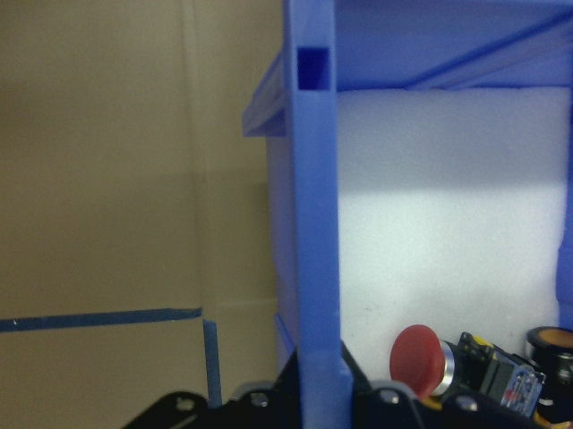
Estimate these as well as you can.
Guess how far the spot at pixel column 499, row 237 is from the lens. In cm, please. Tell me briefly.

29.4 cm, roughly.

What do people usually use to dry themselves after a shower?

A towel

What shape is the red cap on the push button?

The red cap is round.

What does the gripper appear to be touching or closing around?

The wall of the blue bin

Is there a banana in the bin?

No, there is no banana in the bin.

